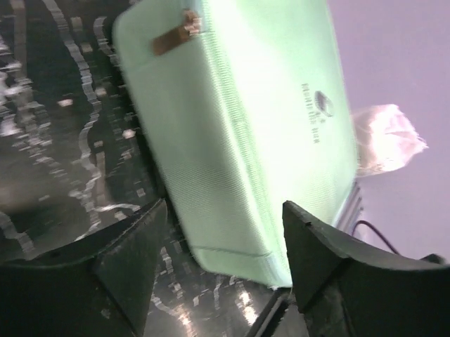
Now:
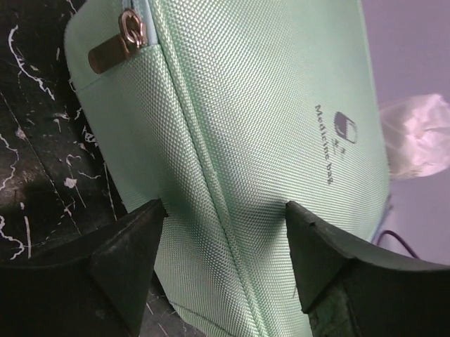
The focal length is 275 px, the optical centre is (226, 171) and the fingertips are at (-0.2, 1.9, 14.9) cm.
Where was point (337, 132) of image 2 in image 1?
[318, 106]
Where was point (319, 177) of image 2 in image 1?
[309, 141]
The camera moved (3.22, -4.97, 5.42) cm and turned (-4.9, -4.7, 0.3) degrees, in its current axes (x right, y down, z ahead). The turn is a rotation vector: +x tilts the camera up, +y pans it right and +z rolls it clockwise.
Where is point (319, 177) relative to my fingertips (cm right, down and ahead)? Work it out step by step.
Match in image 1: (309, 141)
Lens distortion: small
Without the rotation = (309, 141) rotated by (4.9, 4.7, -0.3) degrees = (335, 115)
Parallax in y = 115 − 177 = -62 px
Pixels from centre = 115 − 171 = -56 px
Depth = (focal length × move down − pixels from centre × move ahead) / parallax = (275 × (-4.97) − (-56) × 5.42) / (-62) = (-1366.75 − (-303.52)) / (-62) = -1063.23 / (-62) = 17.1 cm
Right of the camera = (x − centre x) × depth / focal length = (319 − 226) × 17.1 / 275 = 5.8 cm
Down from the camera = (y − centre y) × depth / focal length = (177 − 171) × 17.1 / 275 = 0.4 cm
Offset = (right, down, depth) − fingertips = (5.8, 0.4, 17.1) − (-0.2, 1.9, 14.9) = (6.0, -1.5, 2.2) cm
Between the fingers? no
